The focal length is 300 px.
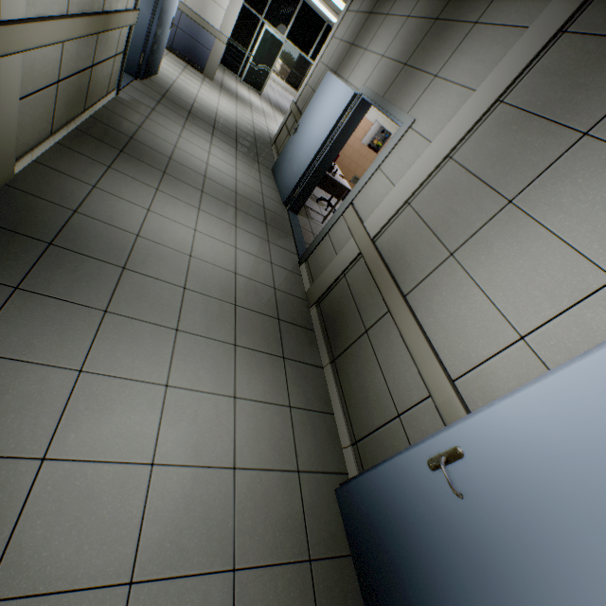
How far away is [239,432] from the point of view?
2.14m

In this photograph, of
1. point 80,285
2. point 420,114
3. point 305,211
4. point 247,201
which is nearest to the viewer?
point 80,285

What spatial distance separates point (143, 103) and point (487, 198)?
5.48 metres

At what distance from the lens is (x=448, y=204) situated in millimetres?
2477

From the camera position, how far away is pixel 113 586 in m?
1.33

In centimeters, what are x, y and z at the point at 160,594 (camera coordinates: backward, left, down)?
(-140, 66, 134)

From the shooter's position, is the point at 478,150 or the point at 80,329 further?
the point at 478,150

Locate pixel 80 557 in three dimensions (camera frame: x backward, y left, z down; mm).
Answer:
(-1330, 979, 1116)

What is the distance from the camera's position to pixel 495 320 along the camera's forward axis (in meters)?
1.88

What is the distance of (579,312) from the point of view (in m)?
1.55

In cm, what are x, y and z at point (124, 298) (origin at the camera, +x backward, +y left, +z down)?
(-233, 137, -3)

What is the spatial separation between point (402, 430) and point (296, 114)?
6943 millimetres

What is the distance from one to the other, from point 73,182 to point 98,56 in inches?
68.8

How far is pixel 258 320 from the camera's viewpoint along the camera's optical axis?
3055 millimetres

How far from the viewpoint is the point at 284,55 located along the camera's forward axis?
33844 millimetres

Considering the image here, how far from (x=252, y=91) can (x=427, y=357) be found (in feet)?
43.5

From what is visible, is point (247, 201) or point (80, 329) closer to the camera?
point (80, 329)

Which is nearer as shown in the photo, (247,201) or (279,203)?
(247,201)

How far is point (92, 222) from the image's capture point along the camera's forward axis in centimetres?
265

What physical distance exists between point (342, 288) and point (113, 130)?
357 cm

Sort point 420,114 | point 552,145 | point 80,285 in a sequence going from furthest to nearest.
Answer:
point 420,114 > point 80,285 > point 552,145

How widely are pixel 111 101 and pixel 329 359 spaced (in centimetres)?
481

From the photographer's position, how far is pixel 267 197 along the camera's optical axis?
212 inches
